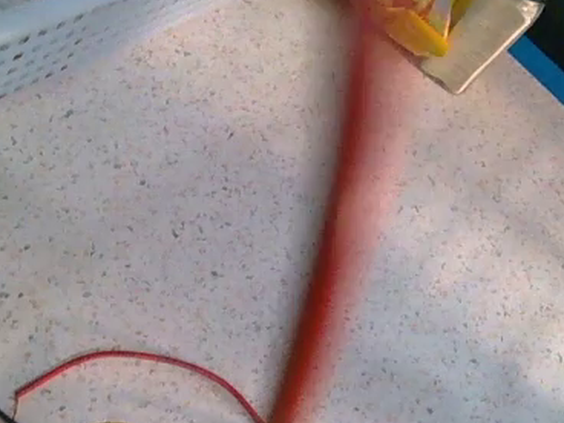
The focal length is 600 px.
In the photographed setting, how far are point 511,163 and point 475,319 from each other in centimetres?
15.5

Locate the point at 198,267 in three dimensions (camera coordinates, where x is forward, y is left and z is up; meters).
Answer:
(0.327, 0.047, -0.031)

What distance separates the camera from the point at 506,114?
523 mm

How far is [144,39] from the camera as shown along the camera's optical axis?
1.304ft

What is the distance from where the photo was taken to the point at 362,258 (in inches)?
14.94

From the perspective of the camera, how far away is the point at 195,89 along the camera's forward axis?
0.392 metres

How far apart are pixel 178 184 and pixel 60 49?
99 millimetres

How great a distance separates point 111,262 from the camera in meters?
0.306

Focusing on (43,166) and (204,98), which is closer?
(43,166)

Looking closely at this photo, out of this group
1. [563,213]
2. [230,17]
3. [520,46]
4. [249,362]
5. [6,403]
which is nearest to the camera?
[6,403]

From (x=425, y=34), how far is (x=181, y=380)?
1.047ft

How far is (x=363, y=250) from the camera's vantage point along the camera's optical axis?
1.255 ft

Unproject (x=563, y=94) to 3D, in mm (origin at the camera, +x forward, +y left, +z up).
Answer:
(586, -256, 107)

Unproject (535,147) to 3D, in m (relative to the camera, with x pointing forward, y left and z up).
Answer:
(0.515, -0.204, 0.051)

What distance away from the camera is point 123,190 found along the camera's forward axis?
331 mm

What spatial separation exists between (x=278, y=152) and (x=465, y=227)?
143 millimetres

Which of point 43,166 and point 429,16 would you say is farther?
point 429,16

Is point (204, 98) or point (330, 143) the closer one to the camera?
point (204, 98)

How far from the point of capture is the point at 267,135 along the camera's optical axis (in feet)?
1.306

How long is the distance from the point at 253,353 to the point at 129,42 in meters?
0.210

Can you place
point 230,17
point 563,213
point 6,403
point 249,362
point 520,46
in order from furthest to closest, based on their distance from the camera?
point 520,46 → point 563,213 → point 230,17 → point 249,362 → point 6,403

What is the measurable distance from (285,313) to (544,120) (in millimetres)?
331

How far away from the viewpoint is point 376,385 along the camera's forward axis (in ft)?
1.102
